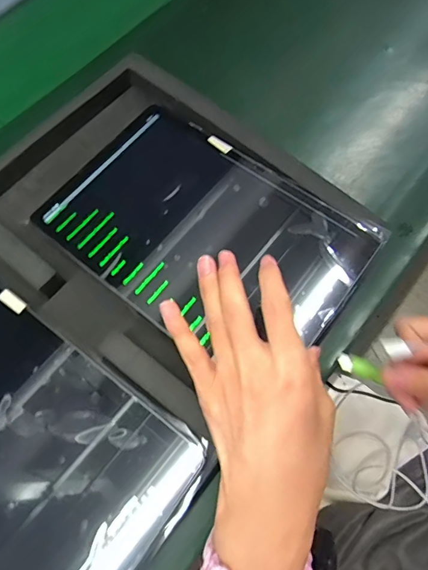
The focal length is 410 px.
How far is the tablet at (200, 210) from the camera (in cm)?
34.8
